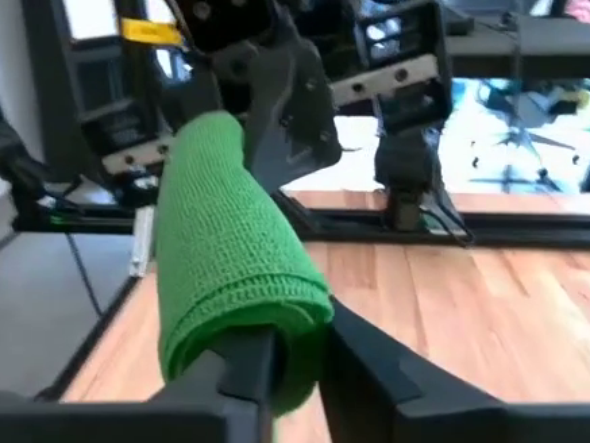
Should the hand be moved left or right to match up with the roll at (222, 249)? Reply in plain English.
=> I'd say left.
